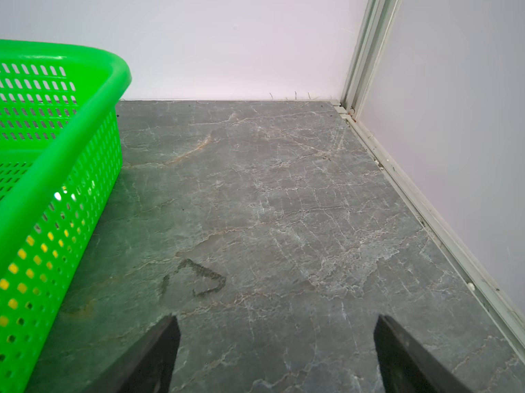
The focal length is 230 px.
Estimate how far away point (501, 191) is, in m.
0.243
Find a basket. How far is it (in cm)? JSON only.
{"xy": [45, 113], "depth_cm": 23.3}
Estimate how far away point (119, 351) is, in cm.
14.8
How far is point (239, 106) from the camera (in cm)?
37.9
